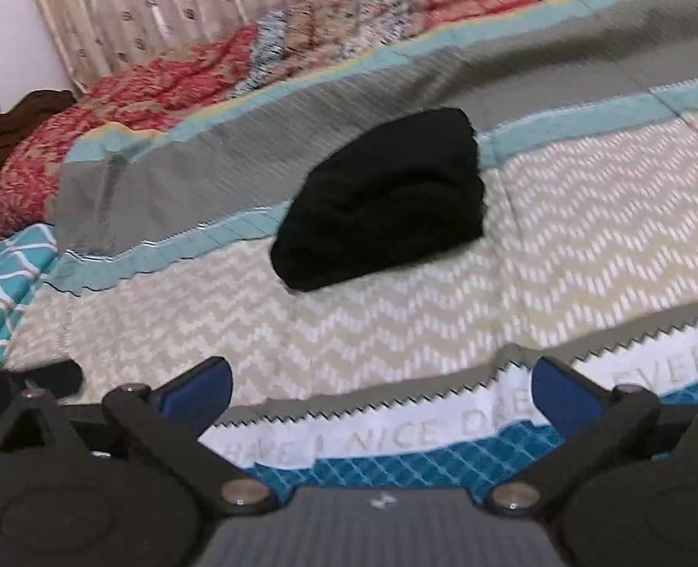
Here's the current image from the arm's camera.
[request] In terms of distance from the camera, does pixel [118, 539] exceed pixel [158, 66]? Write 1 for yes and 0 for no.
[reply] 0
[request] Give the depth of pixel [22, 23] relative to the camera. Use a full sentence.
[reply] The distance between the camera and pixel [22, 23] comes out to 114.9 cm.
[request] Give me the range from the camera to pixel [415, 136]. Use a full sentence.
[reply] Relative to the camera, pixel [415, 136] sits at a depth of 44.8 cm.
[request] Does pixel [647, 82] lie beyond 30 cm of the camera? Write 1 for yes and 0 for no.
[reply] 1
[request] Check whether the distance from the camera to pixel [344, 153] is below 20 cm. Write 1 for yes and 0 for no.
[reply] 0
